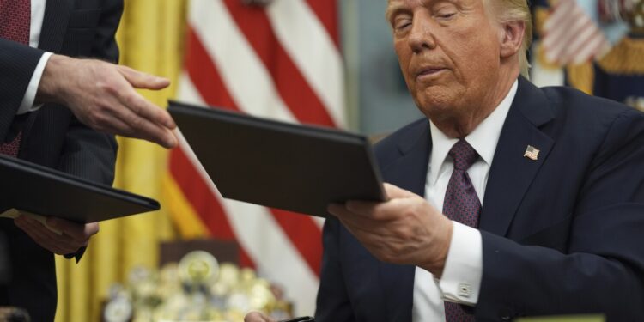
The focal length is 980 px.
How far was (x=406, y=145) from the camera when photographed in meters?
2.54

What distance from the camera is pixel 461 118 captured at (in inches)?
92.0

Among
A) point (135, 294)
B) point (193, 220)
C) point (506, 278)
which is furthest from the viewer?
point (193, 220)

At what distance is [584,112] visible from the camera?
7.47 feet

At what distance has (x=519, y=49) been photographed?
2.39m

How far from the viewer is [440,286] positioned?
191 cm

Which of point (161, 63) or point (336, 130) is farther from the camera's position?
point (161, 63)

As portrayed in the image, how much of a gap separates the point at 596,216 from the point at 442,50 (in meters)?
0.53

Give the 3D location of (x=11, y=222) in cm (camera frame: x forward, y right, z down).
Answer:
(227, -72, 14)

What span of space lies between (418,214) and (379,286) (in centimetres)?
56

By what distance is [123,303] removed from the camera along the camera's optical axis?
3.98 metres

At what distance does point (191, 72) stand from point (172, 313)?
57.4 inches

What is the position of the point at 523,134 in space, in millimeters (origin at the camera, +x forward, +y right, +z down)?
(2271, 464, -61)

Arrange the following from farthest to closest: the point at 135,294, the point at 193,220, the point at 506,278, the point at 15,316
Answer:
the point at 193,220, the point at 135,294, the point at 506,278, the point at 15,316

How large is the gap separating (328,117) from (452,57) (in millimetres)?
2670

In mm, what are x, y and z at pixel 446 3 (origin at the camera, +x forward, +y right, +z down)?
(2295, 289, -368)

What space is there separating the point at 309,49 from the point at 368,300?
9.22 ft

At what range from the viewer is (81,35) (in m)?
2.35

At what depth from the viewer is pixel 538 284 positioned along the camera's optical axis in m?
1.92

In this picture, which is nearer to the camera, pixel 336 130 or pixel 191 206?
pixel 336 130

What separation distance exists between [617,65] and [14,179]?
3.68 metres

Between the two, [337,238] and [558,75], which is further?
[558,75]

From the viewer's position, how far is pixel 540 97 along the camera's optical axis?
92.7 inches
